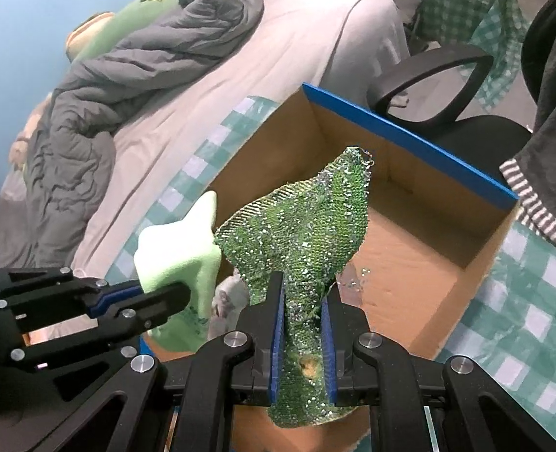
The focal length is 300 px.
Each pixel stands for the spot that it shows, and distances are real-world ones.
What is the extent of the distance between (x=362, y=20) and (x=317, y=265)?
986mm

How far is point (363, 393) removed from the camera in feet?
0.213

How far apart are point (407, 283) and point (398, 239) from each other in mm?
47

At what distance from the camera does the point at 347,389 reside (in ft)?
0.215

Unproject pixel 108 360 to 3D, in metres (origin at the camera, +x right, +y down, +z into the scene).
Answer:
(-0.068, 0.054, 0.098)

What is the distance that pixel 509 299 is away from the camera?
0.753 feet

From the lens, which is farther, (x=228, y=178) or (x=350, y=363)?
(x=228, y=178)

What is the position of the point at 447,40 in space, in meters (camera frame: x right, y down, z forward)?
(0.794, -0.877, 1.058)

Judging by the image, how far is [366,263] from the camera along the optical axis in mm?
298

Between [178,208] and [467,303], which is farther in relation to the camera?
[178,208]

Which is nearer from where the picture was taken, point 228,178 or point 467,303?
point 467,303

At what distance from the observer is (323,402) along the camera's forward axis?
4.39 inches

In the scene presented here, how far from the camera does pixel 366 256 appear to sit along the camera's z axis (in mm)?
300

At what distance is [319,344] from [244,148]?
19.9 cm

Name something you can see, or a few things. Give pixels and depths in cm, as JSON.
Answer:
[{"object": "glittery green scrubbing cloth", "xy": [304, 233], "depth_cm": 11.7}]

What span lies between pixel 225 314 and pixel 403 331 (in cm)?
17.7

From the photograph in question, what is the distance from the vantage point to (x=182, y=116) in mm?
870

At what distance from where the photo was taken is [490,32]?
0.821 metres
